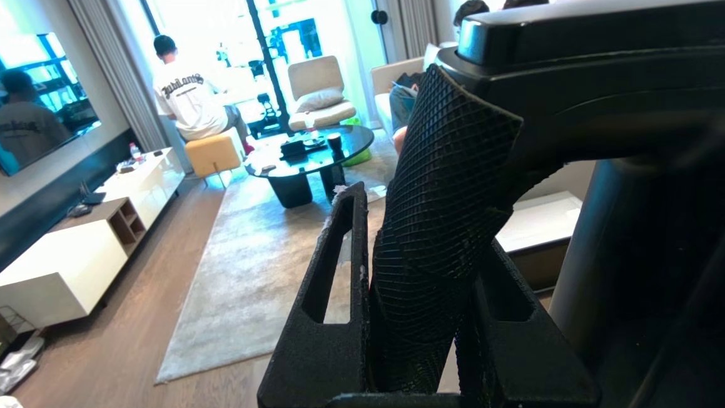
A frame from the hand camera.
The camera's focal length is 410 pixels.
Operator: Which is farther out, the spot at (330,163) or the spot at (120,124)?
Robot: the spot at (120,124)
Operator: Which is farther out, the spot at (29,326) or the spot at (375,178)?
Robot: the spot at (375,178)
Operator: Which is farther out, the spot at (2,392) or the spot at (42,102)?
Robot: the spot at (42,102)
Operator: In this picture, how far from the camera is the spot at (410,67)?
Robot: roughly 4.26 m
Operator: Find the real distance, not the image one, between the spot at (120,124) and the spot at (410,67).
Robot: roughly 3.05 m
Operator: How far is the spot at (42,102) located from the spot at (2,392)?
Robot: roughly 2.08 m
